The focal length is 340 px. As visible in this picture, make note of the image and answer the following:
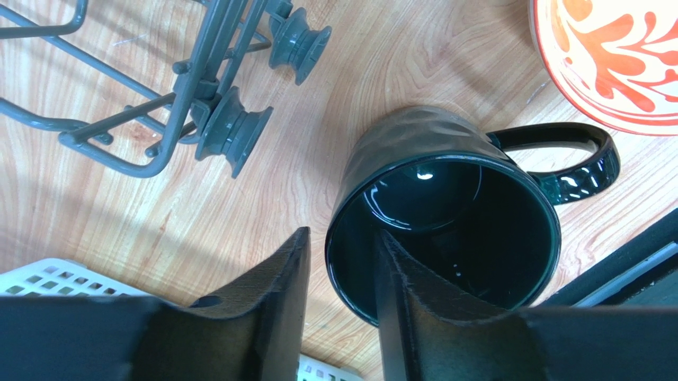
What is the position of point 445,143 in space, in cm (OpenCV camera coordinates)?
(3.6, -1.8, 12.0)

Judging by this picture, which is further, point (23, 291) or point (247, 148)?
point (23, 291)

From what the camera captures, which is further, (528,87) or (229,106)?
(528,87)

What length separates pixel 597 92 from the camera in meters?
0.140

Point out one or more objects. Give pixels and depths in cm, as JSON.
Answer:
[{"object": "dish rack", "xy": [183, 103], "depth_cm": 10.4}, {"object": "dark teal mug", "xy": [398, 135], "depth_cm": 14.2}, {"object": "table", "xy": [374, 55], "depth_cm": 18.0}, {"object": "red-and-white bowl", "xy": [613, 55], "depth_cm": 15.3}]

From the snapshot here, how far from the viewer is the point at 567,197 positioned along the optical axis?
0.413 feet

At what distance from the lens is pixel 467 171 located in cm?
18.5

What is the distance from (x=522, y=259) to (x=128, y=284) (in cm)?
28.1

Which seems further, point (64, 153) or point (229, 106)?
point (64, 153)

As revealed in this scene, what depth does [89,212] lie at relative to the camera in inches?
9.55

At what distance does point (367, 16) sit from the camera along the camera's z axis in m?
0.172

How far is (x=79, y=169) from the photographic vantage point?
0.743 feet

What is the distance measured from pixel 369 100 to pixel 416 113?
0.028 meters

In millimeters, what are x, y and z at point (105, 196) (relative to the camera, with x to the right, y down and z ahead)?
(-164, 2, 235)

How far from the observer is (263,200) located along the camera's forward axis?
0.226m

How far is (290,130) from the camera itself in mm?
202

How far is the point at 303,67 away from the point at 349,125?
0.177 ft

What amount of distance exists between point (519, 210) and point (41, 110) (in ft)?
0.901
